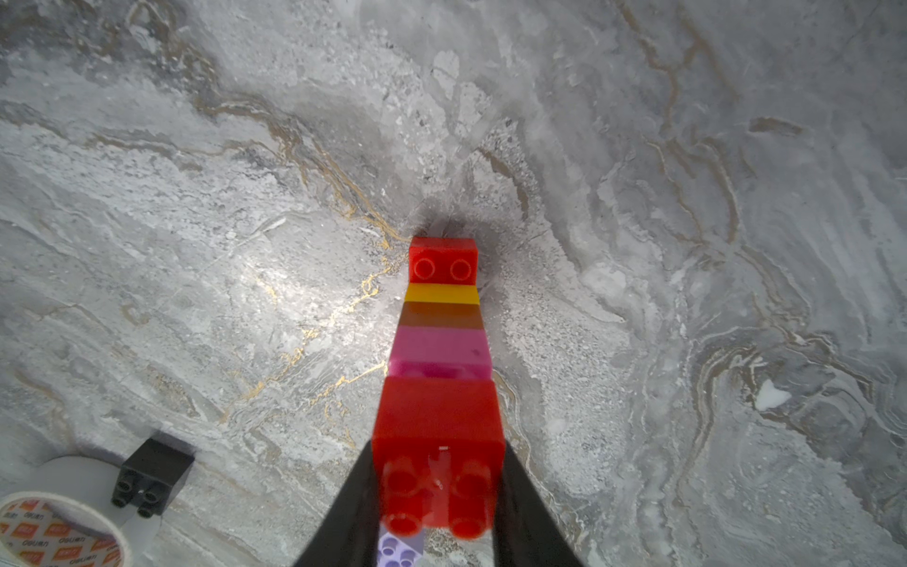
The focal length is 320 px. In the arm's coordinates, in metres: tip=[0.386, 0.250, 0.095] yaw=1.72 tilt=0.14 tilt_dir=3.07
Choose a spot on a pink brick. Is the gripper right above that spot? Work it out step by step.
Pink brick: pixel (432, 351)
Spot straight below the gripper: (442, 458)
Gap right in the picture: about -0.003 m
Gap up in the picture: about 0.023 m
Picture right, in the arm's axes = (cos(yaw), sin(yaw)) = (cos(1.72), sin(1.72)) = (-0.149, 0.989)
Picture up, in the arm's axes = (-sin(yaw), cos(yaw)) = (-0.989, -0.149)
Move = gap right * picture right + gap up * picture up = -0.003 * (-0.149, 0.989) + 0.023 * (-0.989, -0.149) = (-0.022, -0.006) m
Goal = tip + move = (0.386, 0.250) + (-0.022, -0.006) = (0.364, 0.244) m
Length of the move = sqrt((-0.022)^2 + (-0.006)^2) = 0.023 m
Lined up (within 0.02 m)? 0.023 >= 0.02, so no
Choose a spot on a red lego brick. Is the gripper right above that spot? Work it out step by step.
Red lego brick: pixel (442, 258)
Spot straight below the gripper: (442, 458)
Gap right in the picture: about 0.002 m
Gap up in the picture: about 0.041 m
Picture right, in the arm's axes = (cos(yaw), sin(yaw)) = (cos(1.72), sin(1.72)) = (-0.149, 0.989)
Picture up, in the arm's axes = (-sin(yaw), cos(yaw)) = (-0.989, -0.149)
Move = gap right * picture right + gap up * picture up = 0.002 * (-0.149, 0.989) + 0.041 * (-0.989, -0.149) = (-0.041, -0.004) m
Goal = tip + move = (0.386, 0.250) + (-0.041, -0.004) = (0.345, 0.246) m
Length of the move = sqrt((-0.041)^2 + (-0.004)^2) = 0.041 m
Lined up (within 0.02 m)? 0.041 >= 0.02, so no
